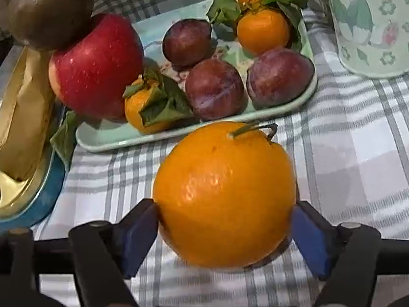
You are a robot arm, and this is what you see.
To pick up the big orange near (x=225, y=190), how wide is it across (cm)? No need to be exact. Use a full sentence. -> The physical width of the big orange near (x=225, y=190) comes out to 5 cm.
Tell me the distance between the camera and the big orange near (x=225, y=190). Give it in cm. No need to be exact. Use a full sentence. -> The camera sees the big orange near (x=225, y=190) at a depth of 13 cm.
